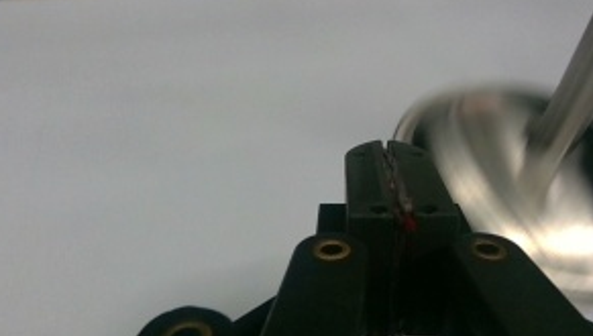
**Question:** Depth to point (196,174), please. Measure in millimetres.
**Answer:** That's 210 mm.

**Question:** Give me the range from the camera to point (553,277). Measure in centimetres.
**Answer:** Somewhere near 16.5 cm.

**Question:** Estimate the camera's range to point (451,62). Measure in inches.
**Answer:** Looks like 11.0 in.

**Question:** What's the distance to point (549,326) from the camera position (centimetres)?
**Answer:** Maybe 5.3 cm.

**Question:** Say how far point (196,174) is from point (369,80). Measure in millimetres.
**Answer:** 119 mm

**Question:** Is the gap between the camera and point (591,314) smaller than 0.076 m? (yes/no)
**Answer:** no

